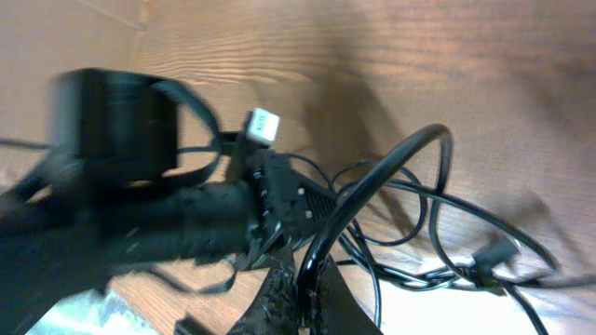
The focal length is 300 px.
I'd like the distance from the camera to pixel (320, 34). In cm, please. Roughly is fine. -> 40 centimetres
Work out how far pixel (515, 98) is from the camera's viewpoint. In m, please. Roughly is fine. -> 0.26 metres
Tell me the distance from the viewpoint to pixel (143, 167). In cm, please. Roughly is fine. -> 18 centimetres
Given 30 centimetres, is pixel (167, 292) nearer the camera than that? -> no
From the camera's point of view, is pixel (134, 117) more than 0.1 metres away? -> yes
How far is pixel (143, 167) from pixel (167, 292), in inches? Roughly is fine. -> 17 inches
